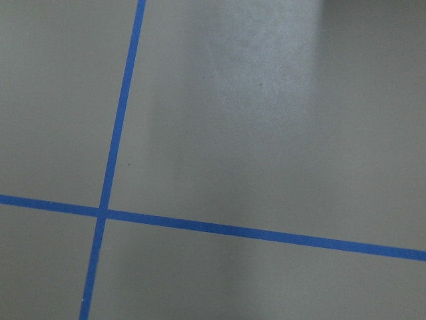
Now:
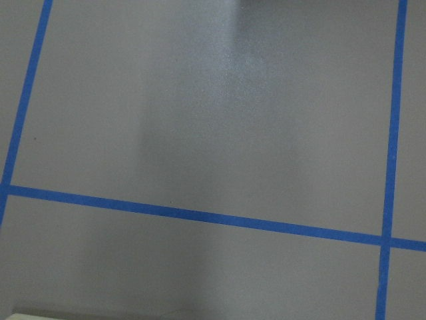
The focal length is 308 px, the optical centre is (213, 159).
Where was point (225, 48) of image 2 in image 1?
[308, 73]
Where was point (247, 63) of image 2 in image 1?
[330, 87]
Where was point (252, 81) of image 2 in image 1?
[337, 104]
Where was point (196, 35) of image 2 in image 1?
[278, 61]
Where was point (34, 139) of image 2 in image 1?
[129, 165]
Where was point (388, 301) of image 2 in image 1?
out of view
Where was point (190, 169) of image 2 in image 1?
[278, 193]
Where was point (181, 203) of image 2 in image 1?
[271, 227]
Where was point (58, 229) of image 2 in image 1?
[153, 251]
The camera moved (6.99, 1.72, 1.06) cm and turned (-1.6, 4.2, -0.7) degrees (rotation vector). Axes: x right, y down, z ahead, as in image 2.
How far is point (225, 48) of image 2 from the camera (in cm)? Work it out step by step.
Same point in image 1: (308, 73)
Lens distortion: small
Without the rotation = (308, 73) rotated by (1.6, -4.2, 0.7) degrees = (286, 66)
Parallax in x = 286 - 225 = 61 px
Pixels from centre = 286 - 213 = 73 px
Depth = (focal length × move right - pixels from centre × move ahead) / parallax = (308 × 6.99 - 73 × 1.06) / 61 = (2152.92 - 77.38) / 61 = 2075.54 / 61 = 34.0 cm
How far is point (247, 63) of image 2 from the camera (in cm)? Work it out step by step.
Same point in image 1: (330, 87)
Lens distortion: small
Without the rotation = (330, 87) rotated by (1.6, -4.2, 0.7) degrees = (306, 81)
Parallax in x = 306 - 247 = 59 px
Pixels from centre = 306 - 213 = 93 px
Depth = (focal length × move right - pixels from centre × move ahead) / parallax = (308 × 6.99 - 93 × 1.06) / 59 = (2152.92 - 98.58) / 59 = 2054.34 / 59 = 34.8 cm
